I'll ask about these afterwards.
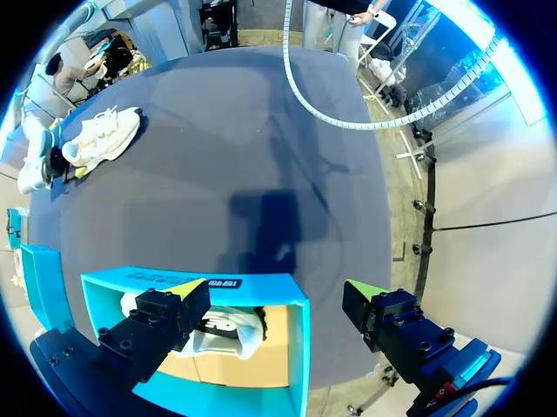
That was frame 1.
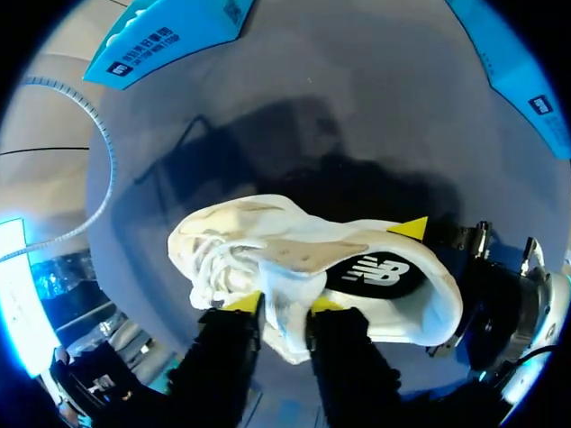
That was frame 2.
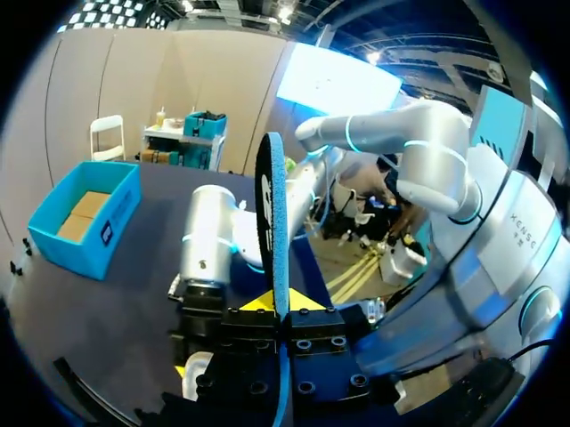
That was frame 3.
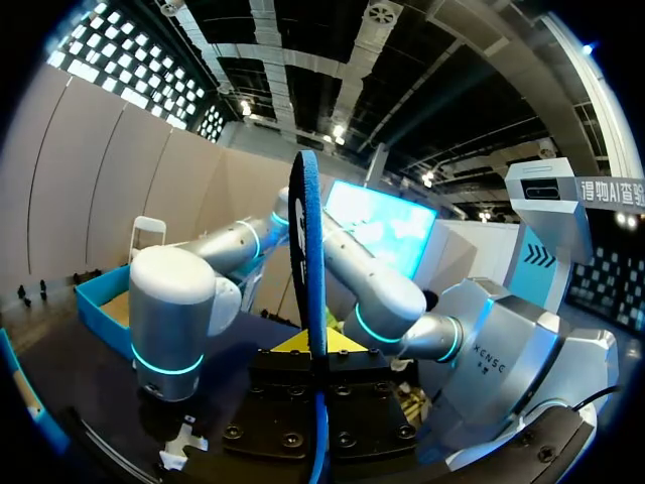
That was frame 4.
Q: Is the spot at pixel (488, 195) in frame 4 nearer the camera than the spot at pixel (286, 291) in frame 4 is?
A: No
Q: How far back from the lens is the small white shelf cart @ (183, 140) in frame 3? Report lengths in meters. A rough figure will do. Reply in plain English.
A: Roughly 1.35 metres.
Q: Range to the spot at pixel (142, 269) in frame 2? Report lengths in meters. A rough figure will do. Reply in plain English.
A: 0.30 metres from the camera.
